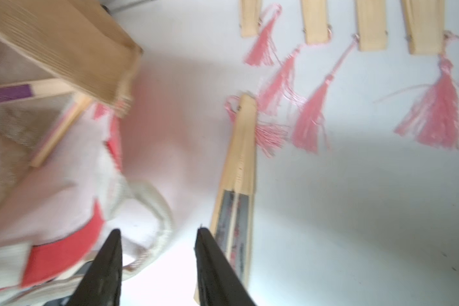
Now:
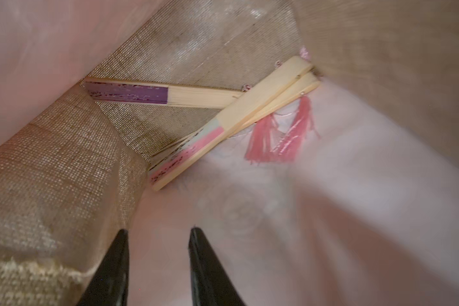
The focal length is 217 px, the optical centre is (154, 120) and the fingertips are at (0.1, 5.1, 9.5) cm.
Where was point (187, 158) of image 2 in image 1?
[50, 142]
